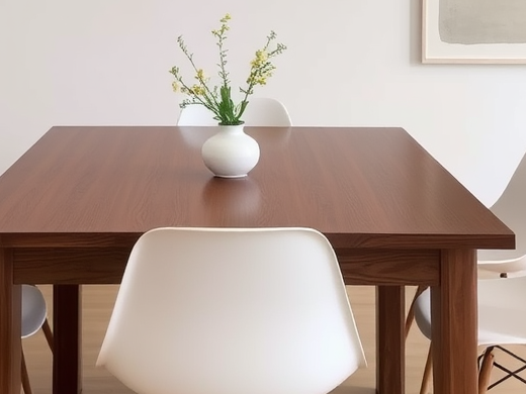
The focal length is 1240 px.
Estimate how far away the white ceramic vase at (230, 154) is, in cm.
323.6
